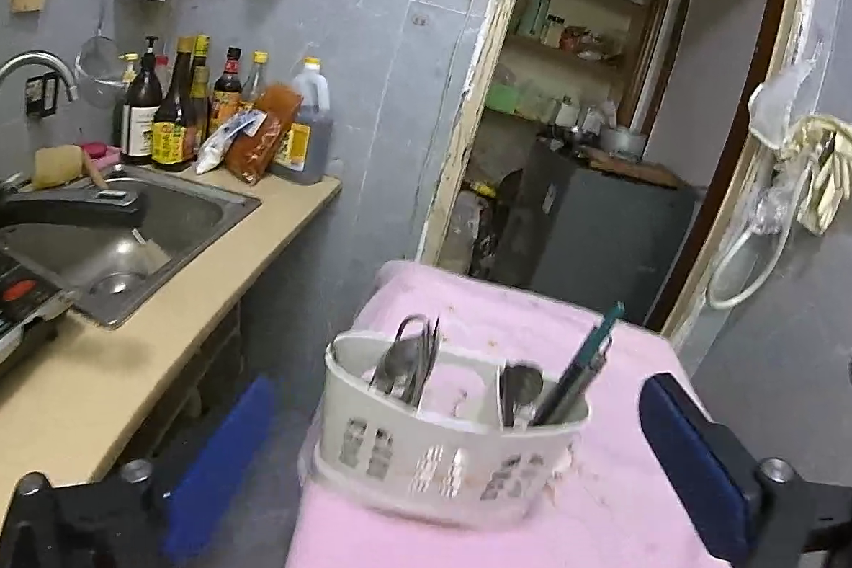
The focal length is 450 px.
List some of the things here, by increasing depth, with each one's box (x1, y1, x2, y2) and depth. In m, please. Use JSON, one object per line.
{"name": "white plastic utensil basket", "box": [313, 332, 590, 528], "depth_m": 0.275}
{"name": "metal spoon", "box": [499, 363, 544, 428], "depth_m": 0.318}
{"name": "clear plastic jug", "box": [272, 58, 334, 185], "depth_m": 0.822}
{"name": "gray refrigerator", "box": [490, 138, 699, 324], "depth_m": 1.360}

